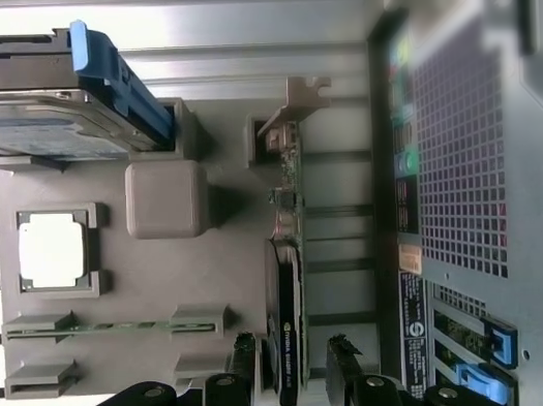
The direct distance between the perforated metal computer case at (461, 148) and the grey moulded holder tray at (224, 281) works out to 0.178 m.
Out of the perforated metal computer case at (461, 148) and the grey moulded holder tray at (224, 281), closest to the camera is the perforated metal computer case.
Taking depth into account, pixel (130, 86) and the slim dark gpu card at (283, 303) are 0.129 m apart.
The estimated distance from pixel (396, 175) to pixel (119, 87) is 0.188 m.
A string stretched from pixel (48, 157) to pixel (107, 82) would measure 0.150 m.
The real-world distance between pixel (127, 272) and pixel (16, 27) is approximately 0.194 m.
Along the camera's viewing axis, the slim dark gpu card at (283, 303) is 0.215 m out.
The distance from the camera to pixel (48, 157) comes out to 0.268 m.
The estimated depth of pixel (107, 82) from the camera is 0.147 m.
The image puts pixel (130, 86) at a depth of 0.175 m.
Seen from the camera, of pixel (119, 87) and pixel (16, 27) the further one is pixel (16, 27).
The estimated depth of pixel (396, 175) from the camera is 0.277 m.
